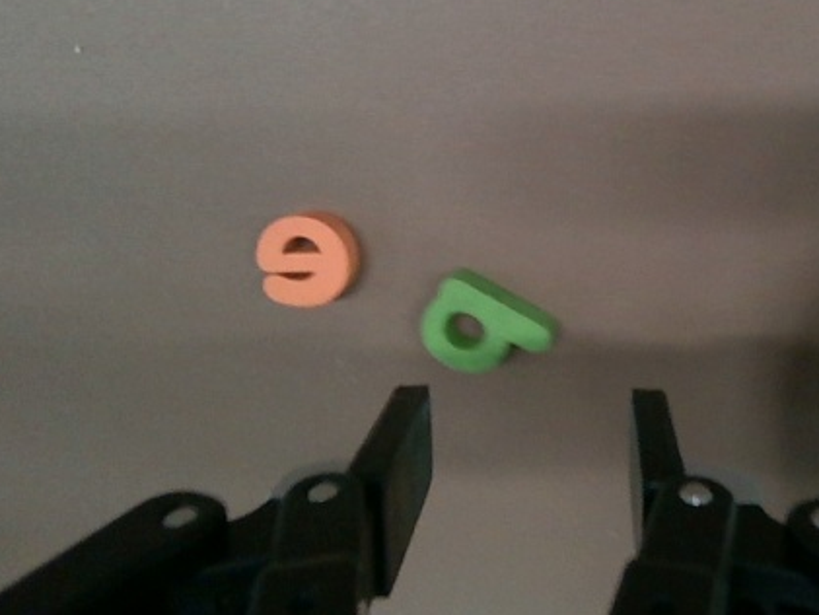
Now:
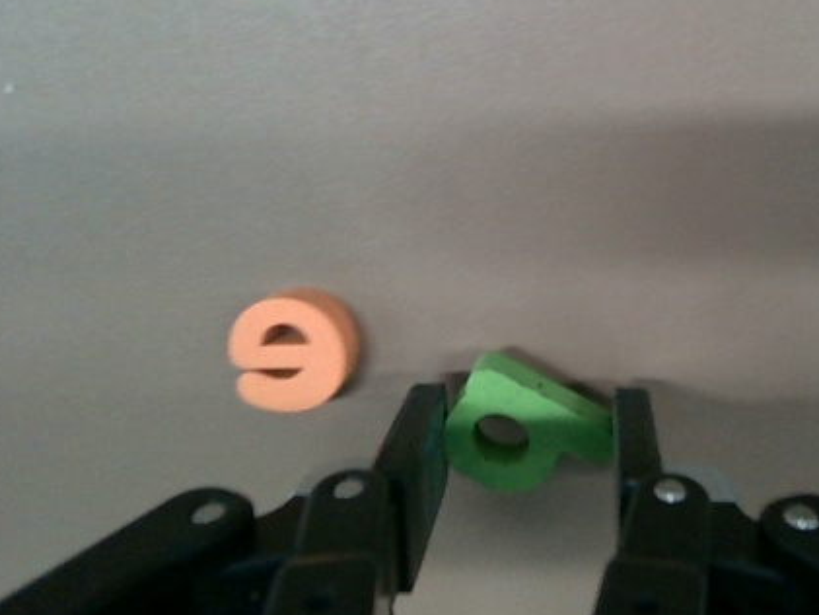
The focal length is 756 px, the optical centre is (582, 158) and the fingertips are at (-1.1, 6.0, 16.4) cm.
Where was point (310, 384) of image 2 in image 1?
[321, 286]
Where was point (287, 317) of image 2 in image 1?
[303, 231]
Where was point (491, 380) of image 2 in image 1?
[460, 287]
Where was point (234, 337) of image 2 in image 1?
[260, 247]
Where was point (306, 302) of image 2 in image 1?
[318, 220]
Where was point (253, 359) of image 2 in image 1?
[276, 264]
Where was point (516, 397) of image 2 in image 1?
[479, 302]
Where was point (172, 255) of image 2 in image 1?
[209, 183]
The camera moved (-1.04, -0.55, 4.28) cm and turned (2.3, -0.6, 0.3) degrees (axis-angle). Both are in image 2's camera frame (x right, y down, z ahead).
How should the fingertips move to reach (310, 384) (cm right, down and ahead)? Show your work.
In image 1: (321, 286)
Lens distortion: small
With the camera's turn undone = (321, 286) rotated by (-2.3, 0.6, -0.3) degrees = (329, 318)
Parallax in y = 318 - 384 = -66 px
Pixels from centre = 318 - 158 = 160 px
Depth = (focal length * move down - pixels from centre * move ahead) / parallax = (756 * (-0.55) - 160 * 4.28) / (-66) = (-415.8 - 684.8) / (-66) = -1100.6 / (-66) = 16.7 cm
Right of the camera = (x - centre x) * depth / focal length = (310 - 582) * 16.7 / 756 = -6.0 cm
Down from the camera = (y - centre y) * depth / focal length = (384 - 158) * 16.7 / 756 = 5.0 cm
From the fingertips = (right, down, depth) - fingertips = (-6.0, 5.0, 16.7) - (-1.1, 6.0, 16.4) = (-4.9, -1.0, 0.3) cm
Would the fingertips close on that exact spot? maybe
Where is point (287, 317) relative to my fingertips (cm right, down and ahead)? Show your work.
In image 1: (303, 231)
Lens distortion: small
With the camera's turn undone = (303, 231) rotated by (-2.3, 0.6, -0.3) degrees = (311, 263)
Parallax in y = 263 - 317 = -54 px
Pixels from centre = 263 - 158 = 105 px
Depth = (focal length * move down - pixels from centre * move ahead) / parallax = (756 * (-0.55) - 105 * 4.28) / (-54) = (-415.8 - 449.4) / (-54) = -865.2 / (-54) = 16.0 cm
Right of the camera = (x - centre x) * depth / focal length = (287 - 582) * 16.0 / 756 = -6.2 cm
Down from the camera = (y - centre y) * depth / focal length = (317 - 158) * 16.0 / 756 = 3.4 cm
From the fingertips = (right, down, depth) - fingertips = (-6.2, 3.4, 16.0) - (-1.1, 6.0, 16.4) = (-5.1, -2.6, -0.4) cm
Would the fingertips close on that exact spot? no
